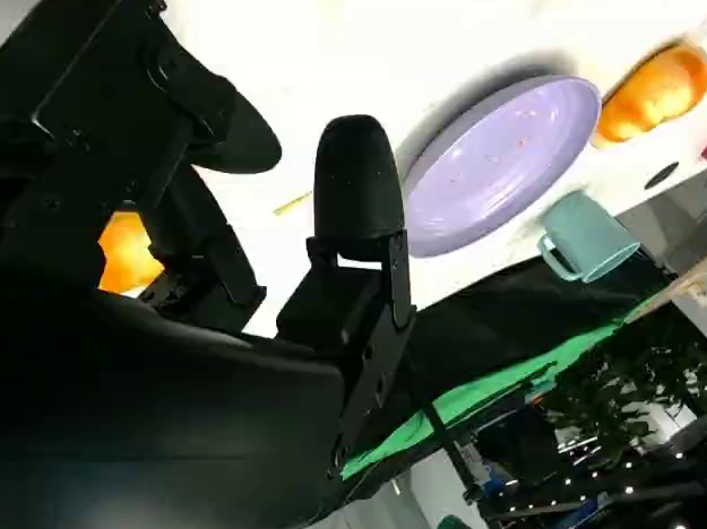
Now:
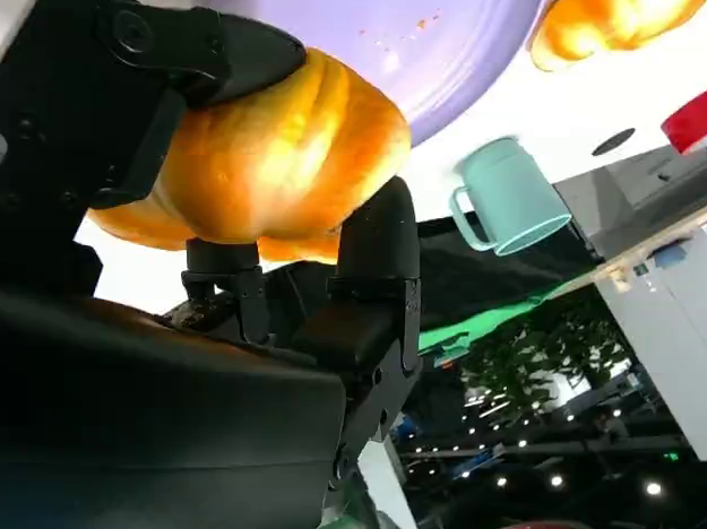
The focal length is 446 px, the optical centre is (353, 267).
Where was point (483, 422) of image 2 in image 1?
[579, 468]
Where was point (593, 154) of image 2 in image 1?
[646, 188]
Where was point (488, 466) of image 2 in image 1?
[594, 519]
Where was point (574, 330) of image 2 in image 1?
[661, 354]
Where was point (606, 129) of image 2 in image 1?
[653, 169]
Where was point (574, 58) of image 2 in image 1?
[620, 140]
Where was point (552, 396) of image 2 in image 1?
[652, 429]
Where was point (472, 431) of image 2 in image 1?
[568, 481]
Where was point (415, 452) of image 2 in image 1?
[510, 512]
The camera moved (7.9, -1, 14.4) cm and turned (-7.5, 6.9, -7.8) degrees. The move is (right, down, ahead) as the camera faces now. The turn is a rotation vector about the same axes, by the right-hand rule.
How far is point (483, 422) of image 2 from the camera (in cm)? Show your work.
Match in image 1: (579, 468)
Lens distortion: small
Without the rotation = (579, 468) rotated by (7.5, -6.9, 7.8) degrees = (484, 416)
Disparity in y = 416 - 422 = -6 px, too small to triangulate
Estimated depth ≈ 478.2 cm
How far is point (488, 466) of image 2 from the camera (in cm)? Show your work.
Match in image 1: (594, 519)
Lens distortion: small
Without the rotation = (594, 519) rotated by (7.5, -6.9, 7.8) degrees = (488, 460)
Disparity in y = 460 - 466 = -6 px, too small to triangulate
Estimated depth ≈ 466.9 cm
